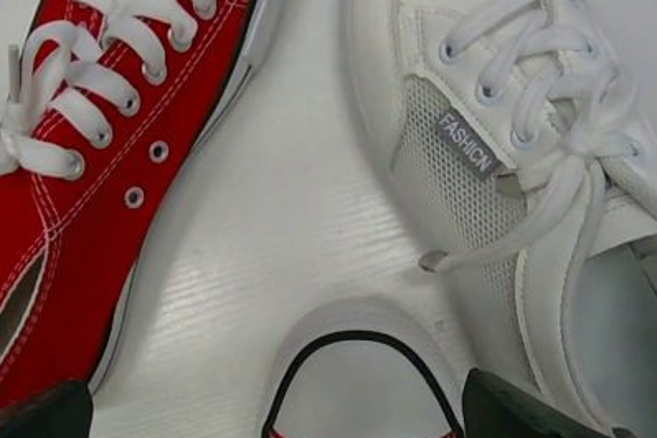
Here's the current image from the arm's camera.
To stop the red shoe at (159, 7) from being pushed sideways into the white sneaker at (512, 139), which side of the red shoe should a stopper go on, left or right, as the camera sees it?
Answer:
right
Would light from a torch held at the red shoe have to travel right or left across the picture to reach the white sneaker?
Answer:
right
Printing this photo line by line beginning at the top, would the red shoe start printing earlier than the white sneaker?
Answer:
yes
